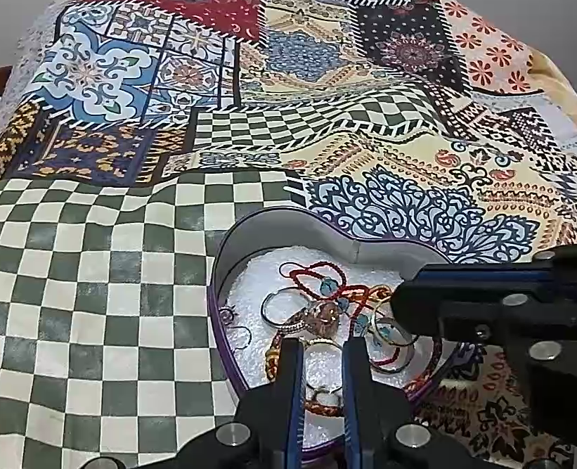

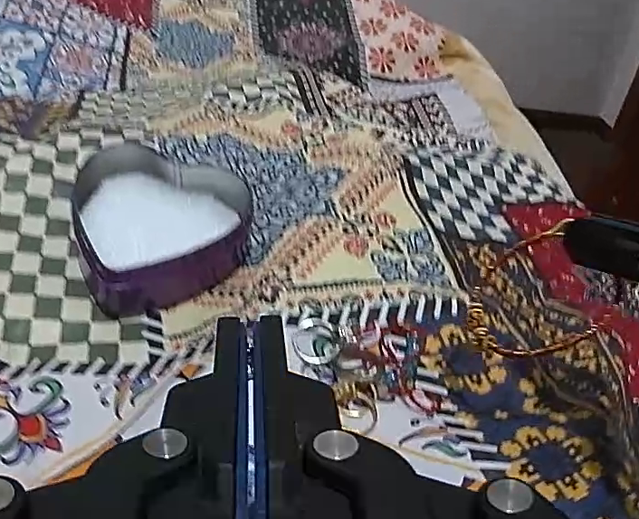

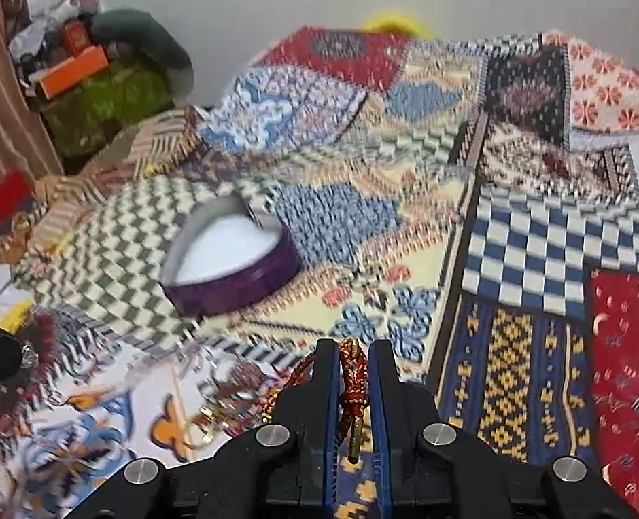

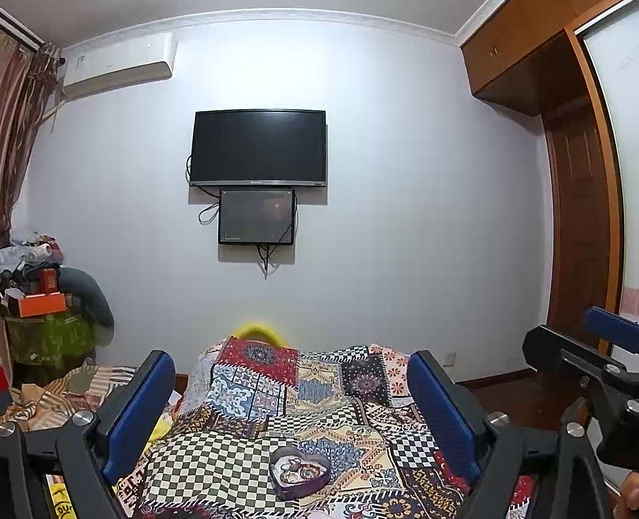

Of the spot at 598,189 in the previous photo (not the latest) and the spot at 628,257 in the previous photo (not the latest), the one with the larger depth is the spot at 598,189 in the previous photo (not the latest).
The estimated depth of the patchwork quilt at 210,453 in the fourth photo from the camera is 42.2 centimetres.
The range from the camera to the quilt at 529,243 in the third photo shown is 25.9 centimetres.
